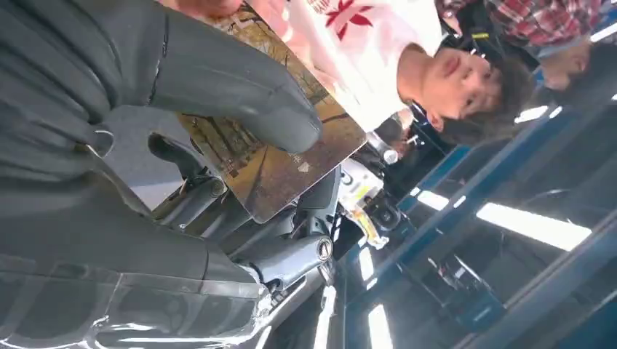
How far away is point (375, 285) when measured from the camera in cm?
468.9

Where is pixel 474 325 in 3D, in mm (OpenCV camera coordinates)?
(997, 896, 1875)

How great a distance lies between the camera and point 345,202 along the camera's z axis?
1988 millimetres

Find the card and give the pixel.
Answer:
(280, 156)

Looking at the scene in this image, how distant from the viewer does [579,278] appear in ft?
6.640

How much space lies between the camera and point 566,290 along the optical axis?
2.015 metres

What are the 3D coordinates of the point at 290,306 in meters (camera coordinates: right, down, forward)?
(-0.450, 3.198, 7.725)

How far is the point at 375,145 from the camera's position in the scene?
199.2cm

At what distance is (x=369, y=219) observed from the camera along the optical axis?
203.5cm

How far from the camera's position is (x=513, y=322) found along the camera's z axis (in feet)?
6.594

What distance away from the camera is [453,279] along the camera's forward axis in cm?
200.2
